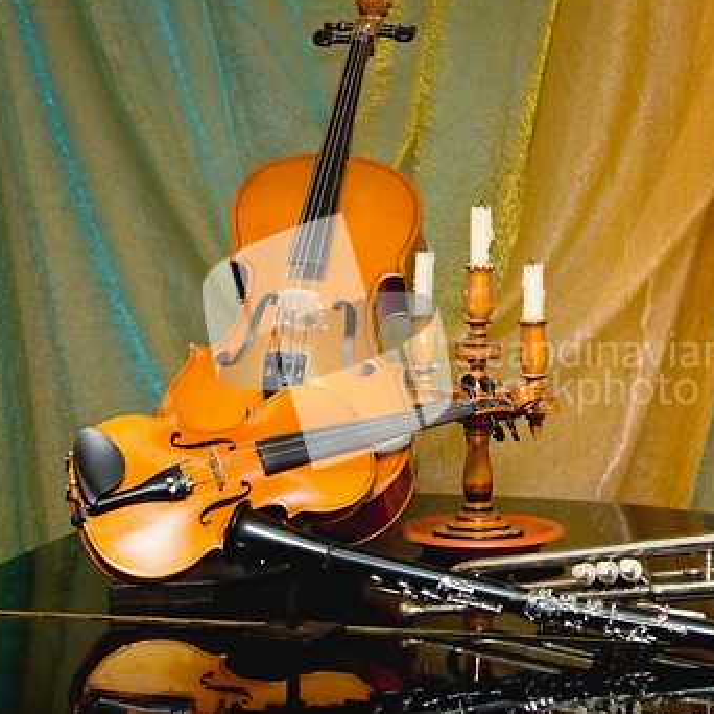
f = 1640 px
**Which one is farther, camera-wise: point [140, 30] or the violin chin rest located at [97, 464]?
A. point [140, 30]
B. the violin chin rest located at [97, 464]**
A

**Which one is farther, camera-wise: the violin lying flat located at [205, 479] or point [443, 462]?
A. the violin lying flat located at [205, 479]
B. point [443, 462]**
B

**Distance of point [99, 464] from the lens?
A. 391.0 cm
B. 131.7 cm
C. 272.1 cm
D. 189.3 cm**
D

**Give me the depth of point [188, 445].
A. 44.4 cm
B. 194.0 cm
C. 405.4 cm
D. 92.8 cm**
B

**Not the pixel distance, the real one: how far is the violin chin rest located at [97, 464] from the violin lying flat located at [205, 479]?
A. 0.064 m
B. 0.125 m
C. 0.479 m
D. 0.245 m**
B

